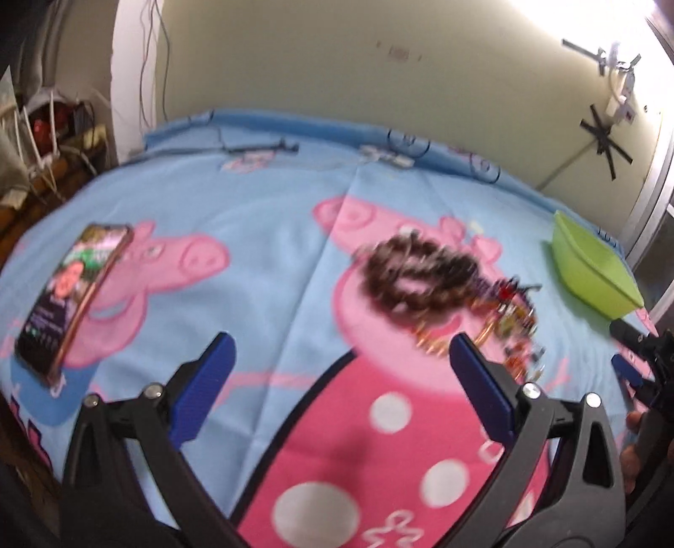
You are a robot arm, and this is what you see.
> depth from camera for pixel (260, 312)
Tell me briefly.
It's roughly 16.1 centimetres from the lens.
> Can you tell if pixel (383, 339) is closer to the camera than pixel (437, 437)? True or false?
False.
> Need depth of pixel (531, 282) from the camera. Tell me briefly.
Approximately 23.4 centimetres.
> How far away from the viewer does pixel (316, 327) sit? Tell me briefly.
16.1 centimetres or so.
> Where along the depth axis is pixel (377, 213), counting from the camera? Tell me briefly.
It's roughly 27.9 centimetres from the lens.
